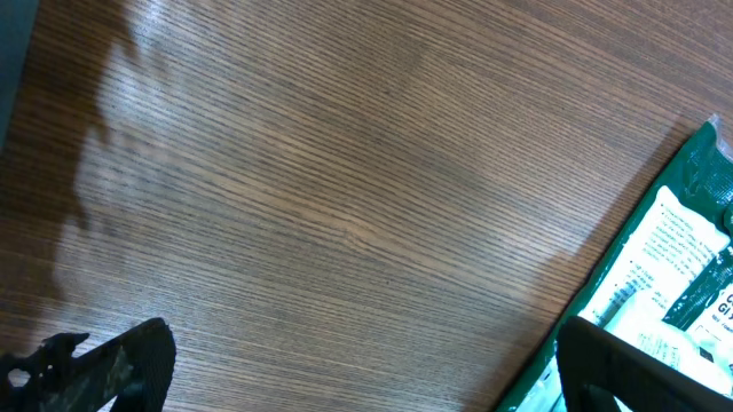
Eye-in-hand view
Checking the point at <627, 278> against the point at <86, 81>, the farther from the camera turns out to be the point at <627, 278>.
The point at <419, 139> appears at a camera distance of 17.6 cm.
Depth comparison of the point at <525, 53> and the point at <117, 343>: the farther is the point at <525, 53>.
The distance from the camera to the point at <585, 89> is 19.0 cm.
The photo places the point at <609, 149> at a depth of 19.7 cm.
